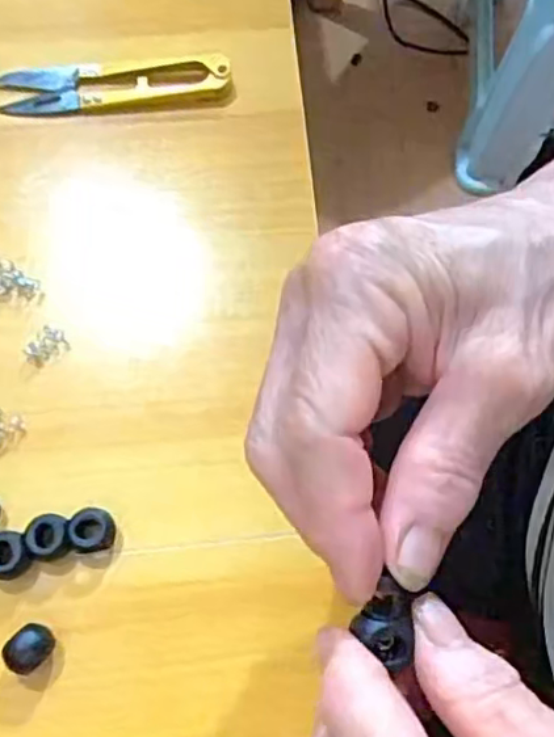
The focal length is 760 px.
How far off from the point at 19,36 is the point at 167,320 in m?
0.16

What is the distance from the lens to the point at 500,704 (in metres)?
0.17

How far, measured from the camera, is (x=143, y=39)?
37.5 centimetres

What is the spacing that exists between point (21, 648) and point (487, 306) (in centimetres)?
20.3

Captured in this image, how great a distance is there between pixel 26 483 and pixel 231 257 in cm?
12.7

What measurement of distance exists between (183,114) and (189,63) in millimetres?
24

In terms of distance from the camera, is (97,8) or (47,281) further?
(97,8)

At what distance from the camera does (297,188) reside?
346mm

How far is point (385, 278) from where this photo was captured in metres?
0.18

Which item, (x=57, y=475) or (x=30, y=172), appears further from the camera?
(x=30, y=172)

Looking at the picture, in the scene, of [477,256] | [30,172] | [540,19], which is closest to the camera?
[477,256]

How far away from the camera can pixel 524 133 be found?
839mm

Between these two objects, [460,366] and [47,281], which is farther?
[47,281]

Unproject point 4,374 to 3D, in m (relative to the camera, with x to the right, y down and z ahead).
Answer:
(-0.112, 0.003, 0.320)

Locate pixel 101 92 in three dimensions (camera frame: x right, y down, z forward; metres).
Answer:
(-0.080, -0.126, 0.359)

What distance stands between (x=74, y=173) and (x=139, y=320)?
3.02 inches

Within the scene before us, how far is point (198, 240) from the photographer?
1.114ft

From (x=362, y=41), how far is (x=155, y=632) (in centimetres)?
89.5

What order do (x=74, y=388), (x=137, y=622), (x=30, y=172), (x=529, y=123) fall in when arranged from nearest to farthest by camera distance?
(x=137, y=622), (x=74, y=388), (x=30, y=172), (x=529, y=123)

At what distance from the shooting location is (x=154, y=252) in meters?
0.34

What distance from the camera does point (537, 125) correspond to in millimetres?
831

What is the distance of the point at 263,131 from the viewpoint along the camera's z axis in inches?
14.09

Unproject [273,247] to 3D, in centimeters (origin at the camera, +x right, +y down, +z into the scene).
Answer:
(-0.1, -5.3, 33.8)
